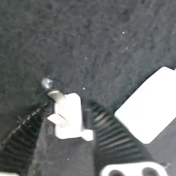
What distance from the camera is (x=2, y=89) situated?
0.328ft

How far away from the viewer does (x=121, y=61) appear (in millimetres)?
130

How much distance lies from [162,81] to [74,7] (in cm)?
8.1

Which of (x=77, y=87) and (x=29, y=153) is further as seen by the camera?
(x=77, y=87)

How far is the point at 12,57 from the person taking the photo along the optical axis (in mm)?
93

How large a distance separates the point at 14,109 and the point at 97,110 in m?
0.046

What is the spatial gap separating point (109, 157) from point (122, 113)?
59mm

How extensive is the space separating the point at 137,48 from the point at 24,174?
3.75 inches

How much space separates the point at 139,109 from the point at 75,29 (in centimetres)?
7.3

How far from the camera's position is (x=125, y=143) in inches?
3.76

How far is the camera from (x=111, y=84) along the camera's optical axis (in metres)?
0.138

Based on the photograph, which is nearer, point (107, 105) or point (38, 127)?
point (38, 127)

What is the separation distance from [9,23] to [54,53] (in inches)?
1.05

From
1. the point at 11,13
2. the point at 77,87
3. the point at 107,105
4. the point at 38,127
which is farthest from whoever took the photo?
the point at 107,105

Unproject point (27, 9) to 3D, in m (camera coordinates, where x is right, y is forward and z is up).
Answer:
(-0.025, 0.084, 0.033)

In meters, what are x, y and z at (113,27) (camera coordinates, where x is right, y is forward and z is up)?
(0.014, 0.112, 0.033)

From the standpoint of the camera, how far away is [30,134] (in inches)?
3.89

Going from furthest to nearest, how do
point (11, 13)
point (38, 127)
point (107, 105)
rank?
point (107, 105)
point (38, 127)
point (11, 13)

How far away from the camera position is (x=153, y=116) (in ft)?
0.469

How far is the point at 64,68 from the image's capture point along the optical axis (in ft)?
0.366

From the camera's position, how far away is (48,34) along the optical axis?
9.5 centimetres

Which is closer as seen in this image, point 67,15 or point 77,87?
point 67,15

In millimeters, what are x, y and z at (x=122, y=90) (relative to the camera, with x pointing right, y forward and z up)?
(25, 148, -2)
